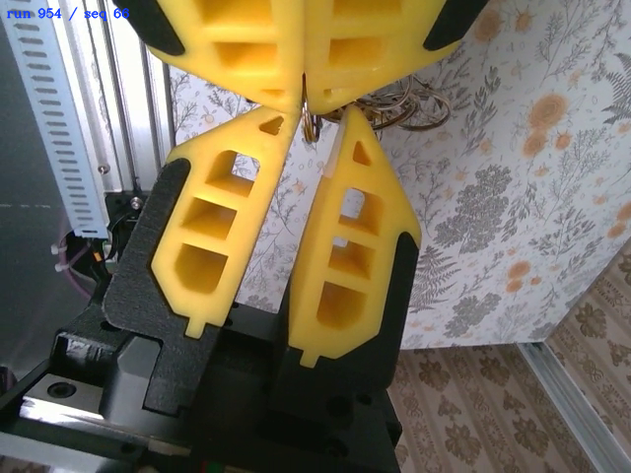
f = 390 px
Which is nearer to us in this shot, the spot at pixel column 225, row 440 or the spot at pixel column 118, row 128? The spot at pixel column 225, row 440, I think.
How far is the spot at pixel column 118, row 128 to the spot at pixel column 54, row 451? Just about 14.9in.
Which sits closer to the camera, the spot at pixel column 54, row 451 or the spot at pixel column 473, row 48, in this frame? The spot at pixel column 54, row 451 is the nearer one.
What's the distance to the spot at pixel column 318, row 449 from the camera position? That's 3.7in.
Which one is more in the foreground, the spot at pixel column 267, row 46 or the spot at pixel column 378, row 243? Pretty sure it's the spot at pixel column 267, row 46.
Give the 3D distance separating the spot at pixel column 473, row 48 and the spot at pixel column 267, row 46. Around 15.8in.
